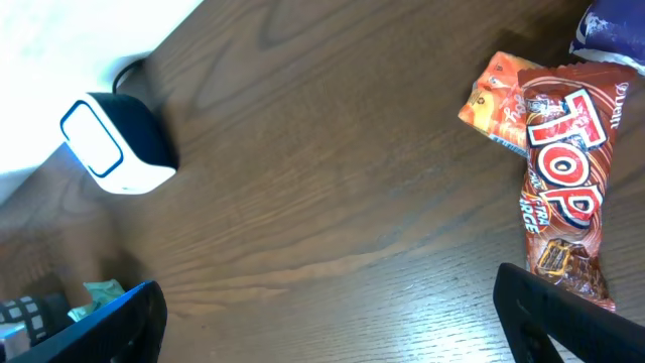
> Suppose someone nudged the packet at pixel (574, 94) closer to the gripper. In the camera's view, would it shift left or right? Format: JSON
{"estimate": "left"}
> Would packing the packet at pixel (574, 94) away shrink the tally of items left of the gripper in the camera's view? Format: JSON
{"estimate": "no"}
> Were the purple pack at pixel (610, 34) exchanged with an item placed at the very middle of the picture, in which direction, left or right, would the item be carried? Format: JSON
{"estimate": "right"}
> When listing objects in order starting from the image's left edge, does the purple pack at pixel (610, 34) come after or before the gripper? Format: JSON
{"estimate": "after"}
